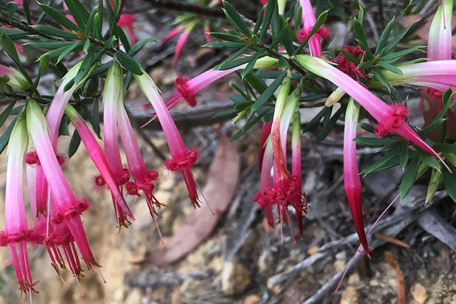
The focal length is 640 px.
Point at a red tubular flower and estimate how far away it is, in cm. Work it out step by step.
Location: (59, 182)
Endpoints: (28, 103), (90, 269)
Apparent span = √((90 − 28)² + (269 − 103)²) = 177 px
Real span ≈ 3.4 cm
Depth = focal length × real span ÷ apparent span = 640 × 3.4 ÷ 177 = 12.3 cm
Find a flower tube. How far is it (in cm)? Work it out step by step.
Location: (17, 209)
Endpoints: (15, 123), (30, 301)
Apparent span = √((30 − 15)² + (301 − 123)²) = 179 px
Real span ≈ 3.5 cm
Depth = focal length × real span ÷ apparent span = 640 × 3.5 ÷ 179 = 12.5 cm
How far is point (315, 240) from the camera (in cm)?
18.8
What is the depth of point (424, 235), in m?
0.163
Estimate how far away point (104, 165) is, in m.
0.126
